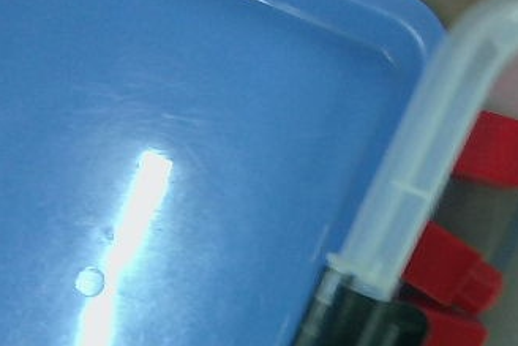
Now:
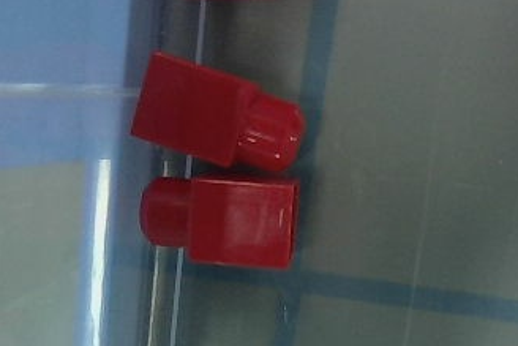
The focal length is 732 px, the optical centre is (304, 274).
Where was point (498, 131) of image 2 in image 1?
out of view
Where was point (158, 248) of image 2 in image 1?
hidden
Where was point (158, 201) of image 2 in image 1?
hidden
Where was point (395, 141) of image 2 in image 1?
out of view
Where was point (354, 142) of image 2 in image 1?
out of view
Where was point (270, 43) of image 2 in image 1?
[485, 216]
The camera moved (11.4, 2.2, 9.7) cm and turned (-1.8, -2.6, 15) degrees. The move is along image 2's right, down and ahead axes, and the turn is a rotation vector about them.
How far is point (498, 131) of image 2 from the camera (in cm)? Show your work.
Match in image 1: out of view, so can't triangulate
Depth by eye ≈ 29.3 cm
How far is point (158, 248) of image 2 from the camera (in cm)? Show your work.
Match in image 1: hidden, so can't triangulate
Depth by eye ≈ 30.1 cm
